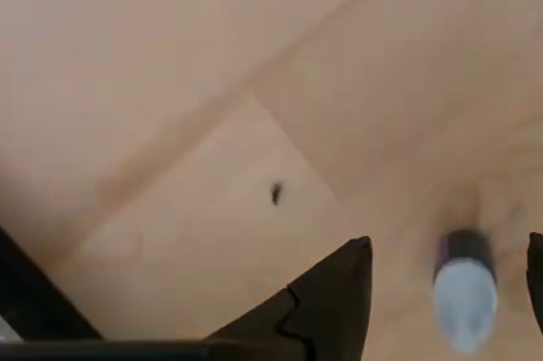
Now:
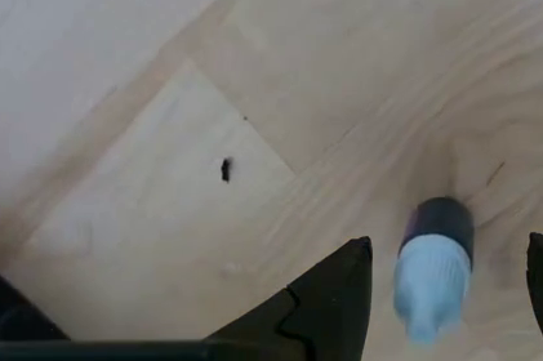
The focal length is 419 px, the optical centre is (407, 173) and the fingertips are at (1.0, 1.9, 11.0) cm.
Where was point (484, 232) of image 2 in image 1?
[503, 261]
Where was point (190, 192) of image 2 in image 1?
[239, 211]
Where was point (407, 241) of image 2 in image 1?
[442, 264]
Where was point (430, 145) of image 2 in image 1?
[458, 183]
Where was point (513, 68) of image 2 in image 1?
[534, 124]
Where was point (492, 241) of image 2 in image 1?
[509, 269]
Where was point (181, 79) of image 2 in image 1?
[243, 112]
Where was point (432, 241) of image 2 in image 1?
[466, 265]
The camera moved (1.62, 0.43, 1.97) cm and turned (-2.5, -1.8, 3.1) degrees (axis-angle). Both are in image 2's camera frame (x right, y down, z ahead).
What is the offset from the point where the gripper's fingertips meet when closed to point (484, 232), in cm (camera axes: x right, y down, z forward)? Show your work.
Match in image 1: (503, 261)
Lens distortion: small
Corrected for the turn = (503, 261) rotated by (2.5, 1.8, -3.1) degrees = (520, 237)
Parallax in x = 520 − 484 = 36 px
Pixels from centre = 520 − 407 = 113 px
Depth = (focal length × move right − pixels from centre × move ahead) / parallax = (419 × 1.62 − 113 × 1.97) / 36 = (678.78 − 222.61) / 36 = 456.17 / 36 = 12.7 cm
Right of the camera = (x − centre x) × depth / focal length = (484 − 407) × 12.7 / 419 = 2.3 cm
Down from the camera = (y − centre y) × depth / focal length = (232 − 173) × 12.7 / 419 = 1.8 cm
From the fingertips = (right, down, depth) − fingertips = (2.3, 1.8, 12.7) − (1.0, 1.9, 11.0) = (1.3, -0.1, 1.7) cm
Would the fingertips close on that exact spot? no
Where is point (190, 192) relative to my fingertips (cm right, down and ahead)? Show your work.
Match in image 1: (239, 211)
Lens distortion: small
Corrected for the turn = (239, 211) rotated by (2.5, 1.8, -3.1) degrees = (256, 201)
Parallax in x = 256 − 190 = 66 px
Pixels from centre = 256 − 407 = -151 px
Depth = (focal length × move right − pixels from centre × move ahead) / parallax = (419 × 1.62 − (-151) × 1.97) / 66 = (678.78 − (-297.47)) / 66 = 976.25 / 66 = 14.8 cm
Right of the camera = (x − centre x) × depth / focal length = (190 − 407) × 14.8 / 419 = -7.7 cm
Down from the camera = (y − centre y) × depth / focal length = (192 − 173) × 14.8 / 419 = 0.7 cm
From the fingertips = (right, down, depth) − fingertips = (-7.7, 0.7, 14.8) − (1.0, 1.9, 11.0) = (-8.7, -1.2, 3.8) cm
Would the fingertips close on that exact spot? no
